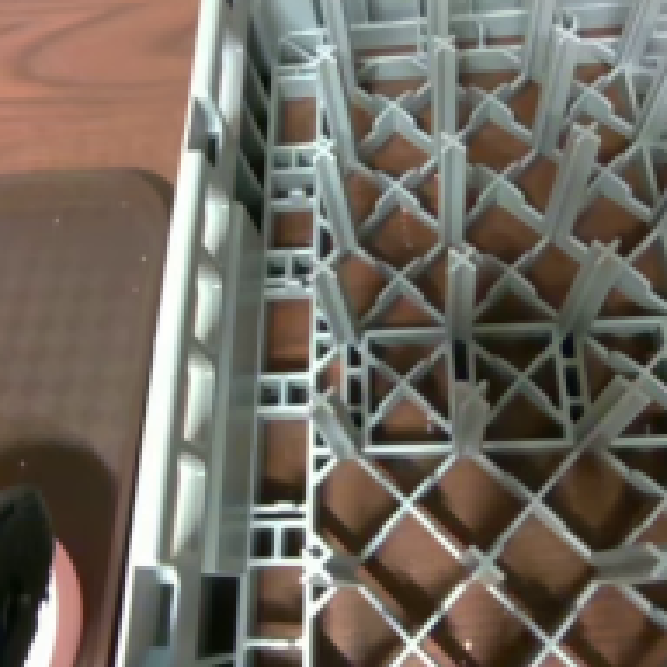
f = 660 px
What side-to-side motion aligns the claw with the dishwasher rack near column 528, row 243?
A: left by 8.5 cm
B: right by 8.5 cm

B

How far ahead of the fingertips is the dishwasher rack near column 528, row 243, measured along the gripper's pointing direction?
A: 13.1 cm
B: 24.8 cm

B

